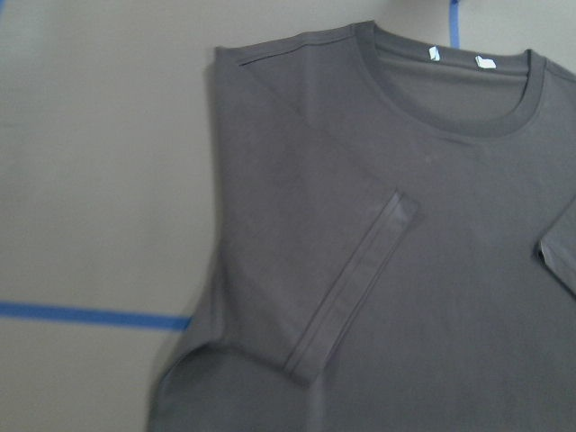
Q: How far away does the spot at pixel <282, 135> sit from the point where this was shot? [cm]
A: About 35.0 cm
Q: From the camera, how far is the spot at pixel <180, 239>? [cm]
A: About 30.8 cm
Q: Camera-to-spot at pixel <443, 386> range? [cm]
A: About 30.7 cm
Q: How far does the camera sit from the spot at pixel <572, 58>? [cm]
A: About 44.3 cm
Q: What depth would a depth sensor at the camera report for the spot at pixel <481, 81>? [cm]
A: About 41.0 cm
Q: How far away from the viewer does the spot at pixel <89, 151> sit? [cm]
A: About 31.6 cm
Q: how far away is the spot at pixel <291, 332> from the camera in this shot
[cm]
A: About 30.0 cm
